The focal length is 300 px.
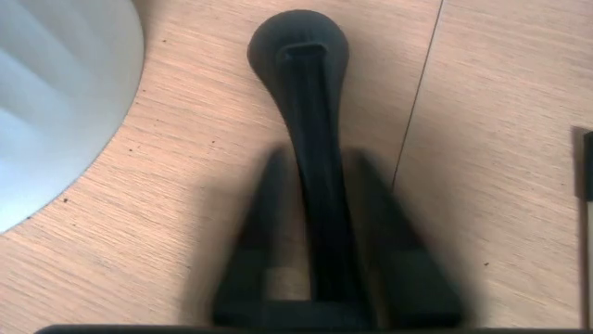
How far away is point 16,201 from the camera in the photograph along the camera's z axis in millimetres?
110

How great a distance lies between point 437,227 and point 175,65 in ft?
0.442

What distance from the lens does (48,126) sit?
0.343 ft

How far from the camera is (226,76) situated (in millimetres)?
139

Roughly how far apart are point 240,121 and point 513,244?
0.123 m

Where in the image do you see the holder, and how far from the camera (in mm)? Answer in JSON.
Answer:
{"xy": [56, 94], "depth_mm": 103}

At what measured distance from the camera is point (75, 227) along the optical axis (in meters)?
0.119

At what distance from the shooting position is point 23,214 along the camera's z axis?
117 mm

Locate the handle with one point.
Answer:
[300, 65]

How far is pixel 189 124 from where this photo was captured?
133 mm

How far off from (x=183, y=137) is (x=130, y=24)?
0.055m

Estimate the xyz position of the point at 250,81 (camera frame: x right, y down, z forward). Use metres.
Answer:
(-0.020, -0.038, 0.139)

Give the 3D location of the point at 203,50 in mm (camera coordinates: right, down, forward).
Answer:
(-43, -54, 143)

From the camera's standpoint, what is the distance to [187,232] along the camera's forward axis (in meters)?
0.119

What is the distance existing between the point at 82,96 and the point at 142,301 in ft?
0.258

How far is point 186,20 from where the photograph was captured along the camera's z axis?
147 millimetres
